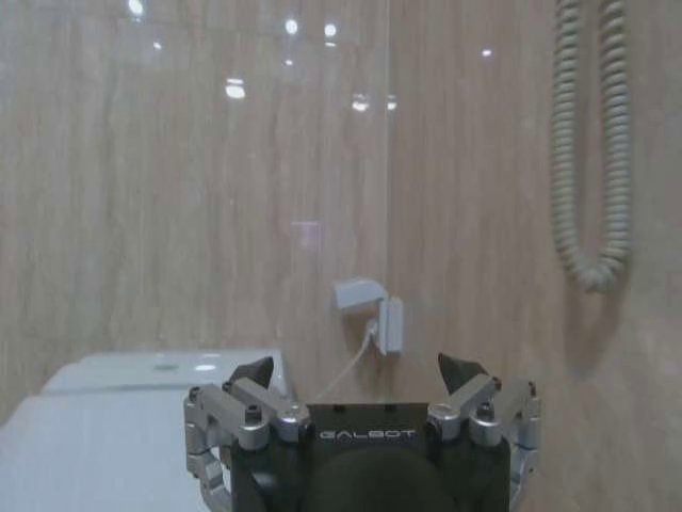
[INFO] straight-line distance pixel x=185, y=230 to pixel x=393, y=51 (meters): 0.64
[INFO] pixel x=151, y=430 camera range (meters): 0.49
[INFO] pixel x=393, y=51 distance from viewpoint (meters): 0.91
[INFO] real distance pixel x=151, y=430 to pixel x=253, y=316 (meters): 0.40
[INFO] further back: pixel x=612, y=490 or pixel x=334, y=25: pixel x=334, y=25
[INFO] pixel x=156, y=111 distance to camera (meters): 0.87
